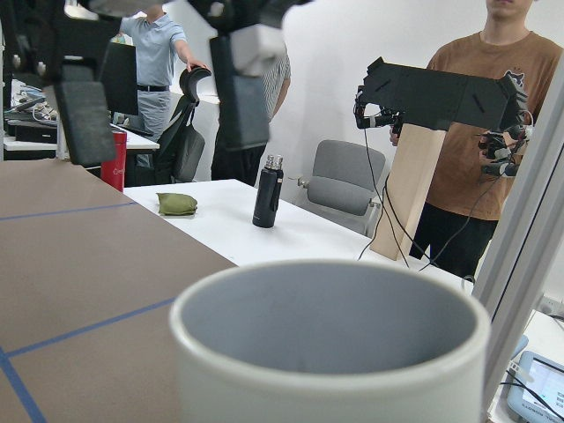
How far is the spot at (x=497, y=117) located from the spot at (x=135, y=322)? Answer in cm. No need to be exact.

93 cm

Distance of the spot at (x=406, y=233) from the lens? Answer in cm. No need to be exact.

120 cm

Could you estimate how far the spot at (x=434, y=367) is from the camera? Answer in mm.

90 mm

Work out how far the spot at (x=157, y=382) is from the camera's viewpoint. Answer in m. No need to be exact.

0.47 m

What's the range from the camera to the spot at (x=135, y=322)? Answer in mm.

571 mm

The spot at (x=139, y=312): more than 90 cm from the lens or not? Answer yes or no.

no

